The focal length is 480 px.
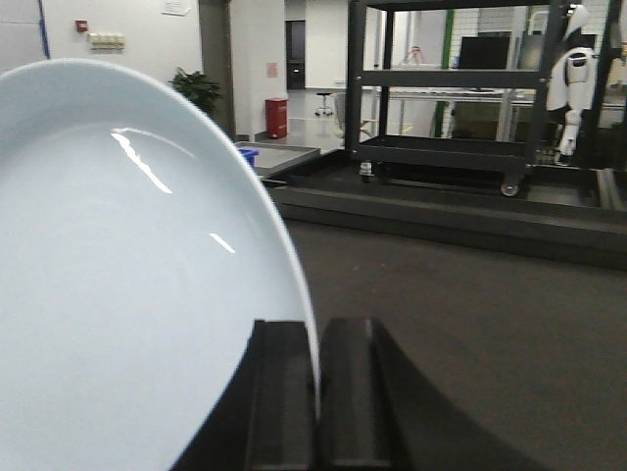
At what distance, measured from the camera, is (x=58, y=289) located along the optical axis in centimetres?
16.5

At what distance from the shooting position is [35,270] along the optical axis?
168mm

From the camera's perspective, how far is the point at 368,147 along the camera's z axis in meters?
1.746

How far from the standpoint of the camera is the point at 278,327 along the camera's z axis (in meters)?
0.108

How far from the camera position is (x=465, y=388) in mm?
635

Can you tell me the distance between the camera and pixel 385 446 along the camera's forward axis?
7.9cm

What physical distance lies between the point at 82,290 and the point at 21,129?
6.0 centimetres

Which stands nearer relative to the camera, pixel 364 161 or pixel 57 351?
pixel 57 351

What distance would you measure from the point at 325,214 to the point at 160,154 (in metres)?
1.070

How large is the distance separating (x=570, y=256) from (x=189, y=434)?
0.991m

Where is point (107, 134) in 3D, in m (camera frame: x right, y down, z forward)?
(-0.069, -0.028, 0.164)

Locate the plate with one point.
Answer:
[126, 294]

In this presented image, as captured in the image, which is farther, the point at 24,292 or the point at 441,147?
the point at 441,147

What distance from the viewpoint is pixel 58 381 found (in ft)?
0.530

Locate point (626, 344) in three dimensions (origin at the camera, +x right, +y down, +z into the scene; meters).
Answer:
(0.455, 0.183, 0.710)

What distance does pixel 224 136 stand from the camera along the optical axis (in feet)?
0.469

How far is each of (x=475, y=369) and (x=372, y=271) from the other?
349 millimetres

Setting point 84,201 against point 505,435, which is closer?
point 84,201
